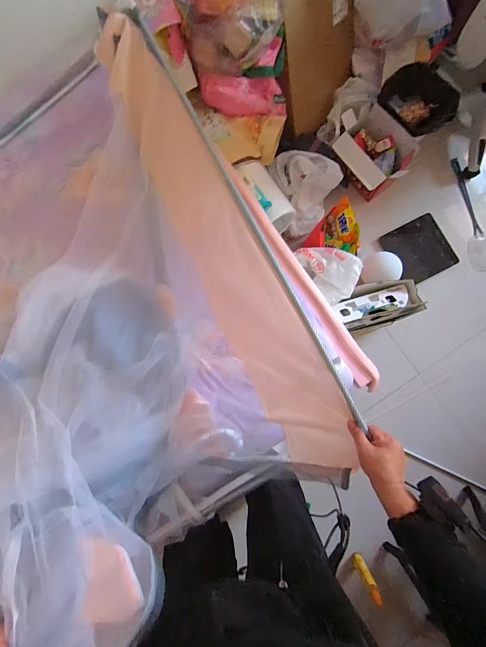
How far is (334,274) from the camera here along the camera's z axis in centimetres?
96.6

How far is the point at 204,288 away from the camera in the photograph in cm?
76.4

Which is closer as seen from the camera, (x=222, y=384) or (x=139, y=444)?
(x=139, y=444)

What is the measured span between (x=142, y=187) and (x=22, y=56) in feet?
2.50

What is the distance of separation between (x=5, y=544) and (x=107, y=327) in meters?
0.42

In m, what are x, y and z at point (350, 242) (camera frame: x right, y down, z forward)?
(0.397, -0.298, 1.044)

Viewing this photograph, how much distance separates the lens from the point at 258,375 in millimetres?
642

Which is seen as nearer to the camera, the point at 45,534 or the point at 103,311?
the point at 45,534

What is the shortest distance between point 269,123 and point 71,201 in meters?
0.74

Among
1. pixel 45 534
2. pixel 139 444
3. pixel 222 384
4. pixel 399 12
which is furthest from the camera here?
pixel 399 12

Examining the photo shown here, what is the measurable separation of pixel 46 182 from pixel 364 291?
3.578 ft

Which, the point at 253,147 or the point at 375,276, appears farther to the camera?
the point at 375,276

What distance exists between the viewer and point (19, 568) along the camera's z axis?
0.43 metres

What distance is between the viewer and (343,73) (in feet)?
3.91

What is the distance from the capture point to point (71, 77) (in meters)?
0.86

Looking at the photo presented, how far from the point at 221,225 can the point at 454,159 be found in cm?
128.8

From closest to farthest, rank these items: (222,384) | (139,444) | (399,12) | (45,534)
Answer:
(45,534), (139,444), (222,384), (399,12)

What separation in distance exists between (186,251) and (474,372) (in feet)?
4.53

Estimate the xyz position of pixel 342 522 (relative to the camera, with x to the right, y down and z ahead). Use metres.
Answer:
(0.202, 0.402, 0.574)

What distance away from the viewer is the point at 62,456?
57.9 centimetres

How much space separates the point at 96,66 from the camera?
83.8cm

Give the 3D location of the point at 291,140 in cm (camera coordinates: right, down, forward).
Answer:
(19.5, -73.8, 114.2)

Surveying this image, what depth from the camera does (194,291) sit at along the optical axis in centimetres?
78.1
